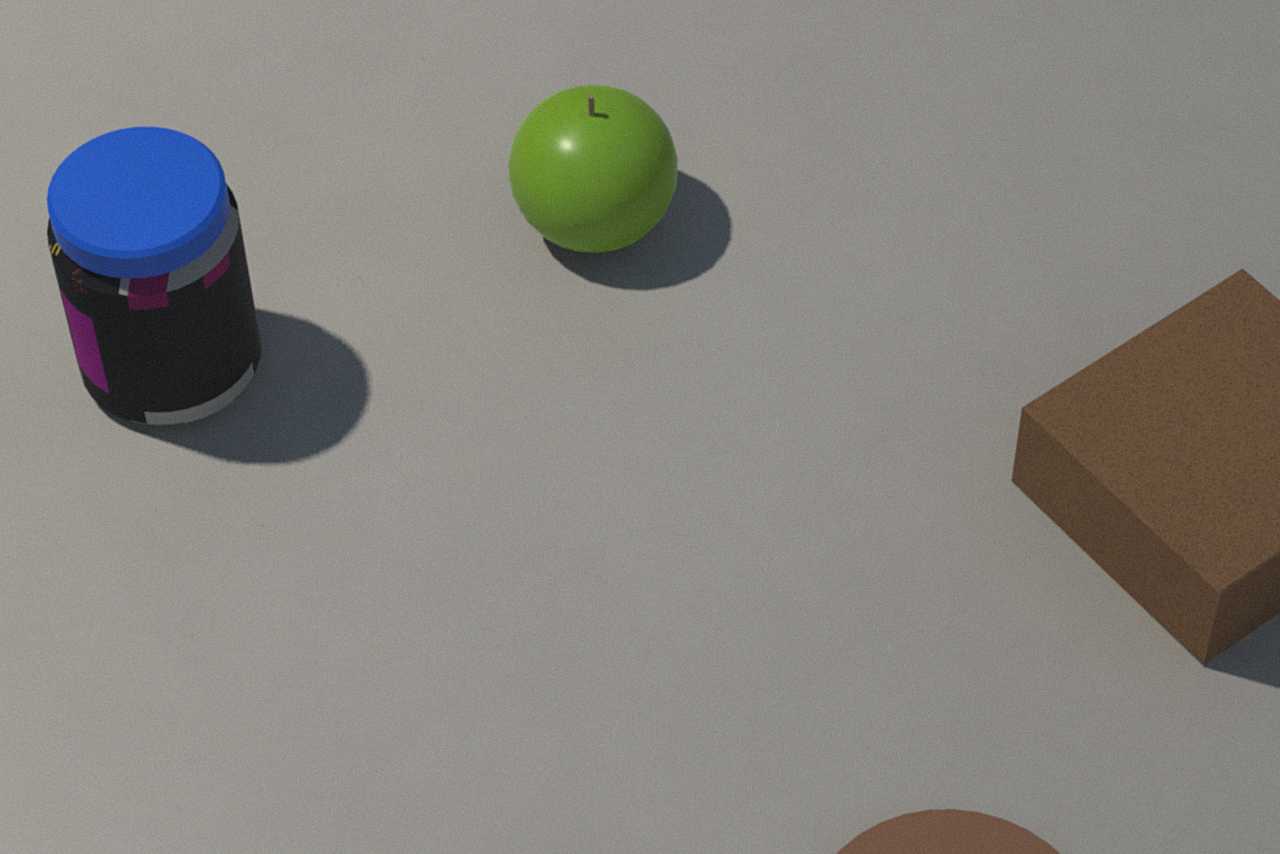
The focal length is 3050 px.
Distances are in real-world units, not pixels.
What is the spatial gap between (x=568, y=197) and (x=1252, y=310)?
267 mm

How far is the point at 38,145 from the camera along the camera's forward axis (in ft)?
4.20

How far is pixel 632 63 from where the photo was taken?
4.287 feet

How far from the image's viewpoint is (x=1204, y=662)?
1.11 meters

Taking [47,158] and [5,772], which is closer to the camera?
[5,772]

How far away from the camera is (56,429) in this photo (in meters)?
1.19

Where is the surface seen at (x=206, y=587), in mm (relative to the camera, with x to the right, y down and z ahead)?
(-162, 60, 1141)

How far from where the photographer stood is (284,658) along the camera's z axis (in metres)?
1.12

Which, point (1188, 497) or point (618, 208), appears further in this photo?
point (618, 208)

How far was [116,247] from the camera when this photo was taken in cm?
110.8

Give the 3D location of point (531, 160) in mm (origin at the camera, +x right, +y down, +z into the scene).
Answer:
(-43, -105, 1203)

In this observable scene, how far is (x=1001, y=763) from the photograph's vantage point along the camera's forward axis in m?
1.09

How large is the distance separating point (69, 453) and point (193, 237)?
11.9cm

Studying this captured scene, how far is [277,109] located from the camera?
1292mm

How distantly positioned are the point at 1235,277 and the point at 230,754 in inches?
16.51

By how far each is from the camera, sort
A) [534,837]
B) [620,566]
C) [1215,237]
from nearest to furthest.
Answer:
1. [534,837]
2. [620,566]
3. [1215,237]

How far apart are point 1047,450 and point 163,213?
1.105ft
